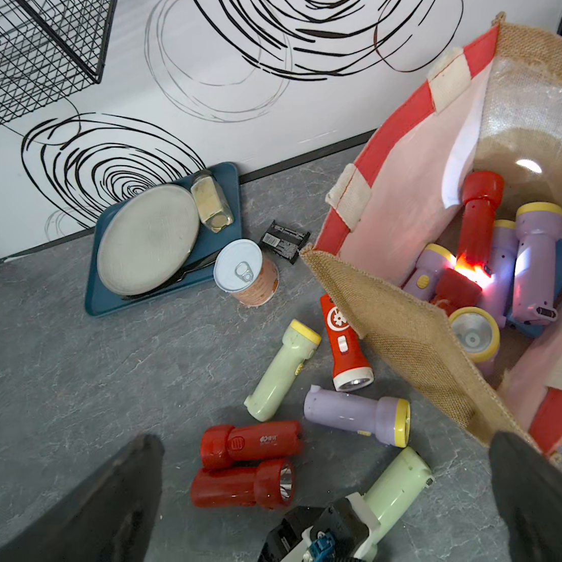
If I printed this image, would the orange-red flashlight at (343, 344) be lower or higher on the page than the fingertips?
Higher.
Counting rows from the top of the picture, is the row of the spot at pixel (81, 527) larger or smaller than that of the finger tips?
Larger.
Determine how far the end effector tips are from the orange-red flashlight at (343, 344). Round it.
32 cm.
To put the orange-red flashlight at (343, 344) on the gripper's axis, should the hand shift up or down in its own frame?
Down.
